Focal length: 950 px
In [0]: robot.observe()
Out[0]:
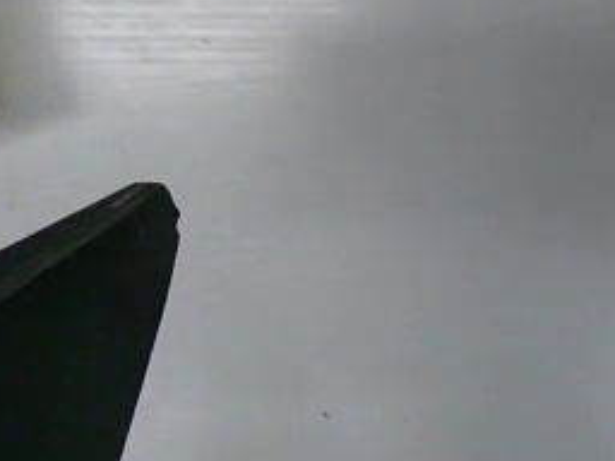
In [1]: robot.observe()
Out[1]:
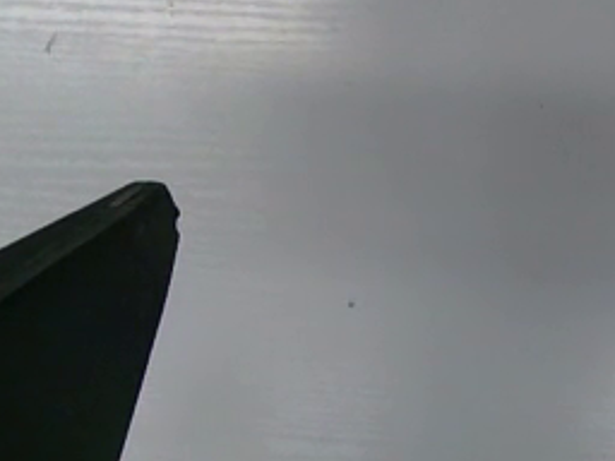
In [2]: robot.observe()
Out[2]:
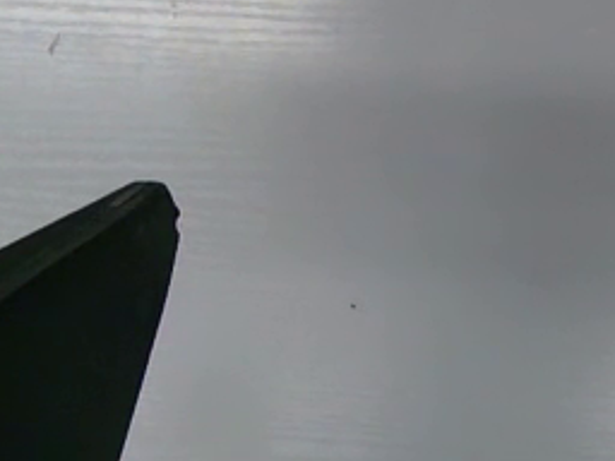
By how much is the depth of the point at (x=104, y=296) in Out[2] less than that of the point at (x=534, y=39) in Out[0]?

25.5 centimetres

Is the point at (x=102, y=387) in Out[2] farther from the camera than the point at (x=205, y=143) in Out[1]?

no

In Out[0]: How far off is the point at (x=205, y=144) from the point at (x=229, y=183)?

~1.9 centimetres

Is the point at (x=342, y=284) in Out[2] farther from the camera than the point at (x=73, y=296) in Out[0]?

yes

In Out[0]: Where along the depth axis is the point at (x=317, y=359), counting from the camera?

~42.4 centimetres

